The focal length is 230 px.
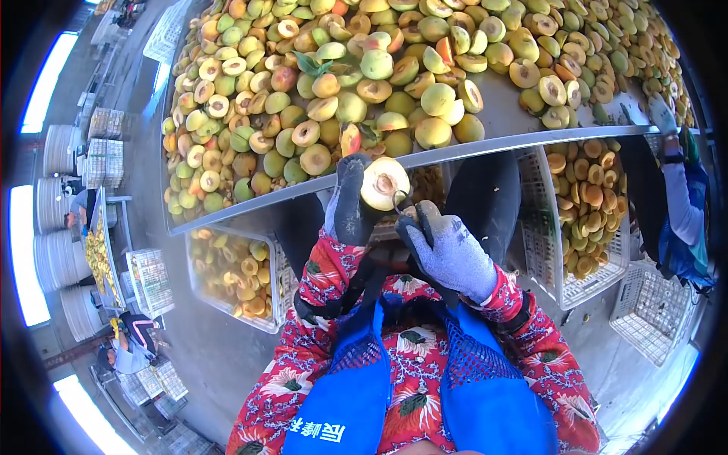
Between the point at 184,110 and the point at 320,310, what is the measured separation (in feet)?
1.94

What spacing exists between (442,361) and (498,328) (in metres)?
0.10

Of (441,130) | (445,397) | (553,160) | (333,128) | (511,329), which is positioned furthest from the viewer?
(553,160)

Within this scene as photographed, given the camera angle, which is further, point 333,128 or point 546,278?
point 546,278

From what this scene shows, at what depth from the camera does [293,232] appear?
50.3 centimetres

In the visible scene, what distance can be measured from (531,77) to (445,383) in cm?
52.4

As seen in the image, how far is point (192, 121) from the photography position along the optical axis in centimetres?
40.5

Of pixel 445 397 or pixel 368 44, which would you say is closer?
pixel 445 397

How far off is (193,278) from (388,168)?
1.04 m

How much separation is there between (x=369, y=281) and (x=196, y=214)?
0.51 m

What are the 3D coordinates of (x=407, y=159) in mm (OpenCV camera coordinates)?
(64, -95, 366)

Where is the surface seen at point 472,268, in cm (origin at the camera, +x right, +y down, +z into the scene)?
(11.9, 5.7, 24.3)

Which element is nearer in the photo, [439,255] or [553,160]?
[439,255]

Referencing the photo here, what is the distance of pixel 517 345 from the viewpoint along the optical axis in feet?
0.85

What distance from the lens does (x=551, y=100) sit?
0.30 metres

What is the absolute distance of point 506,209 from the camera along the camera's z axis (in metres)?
0.40

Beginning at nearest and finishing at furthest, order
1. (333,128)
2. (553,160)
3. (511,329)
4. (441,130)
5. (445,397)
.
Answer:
1. (445,397)
2. (511,329)
3. (441,130)
4. (333,128)
5. (553,160)

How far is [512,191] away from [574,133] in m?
0.18

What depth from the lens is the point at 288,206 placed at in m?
0.51

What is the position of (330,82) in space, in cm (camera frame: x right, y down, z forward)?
(-6.9, -25.0, 37.2)

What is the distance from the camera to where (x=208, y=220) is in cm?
48.9

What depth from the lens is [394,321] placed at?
37.8 cm

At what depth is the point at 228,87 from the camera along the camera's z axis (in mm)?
431
